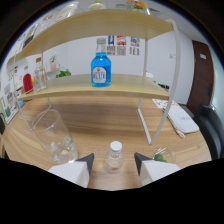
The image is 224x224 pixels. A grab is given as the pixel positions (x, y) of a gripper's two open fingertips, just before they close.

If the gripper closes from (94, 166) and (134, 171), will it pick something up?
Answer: No

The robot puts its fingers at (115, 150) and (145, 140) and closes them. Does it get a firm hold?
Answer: No

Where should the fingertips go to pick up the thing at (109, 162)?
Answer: [[96, 154], [133, 157]]

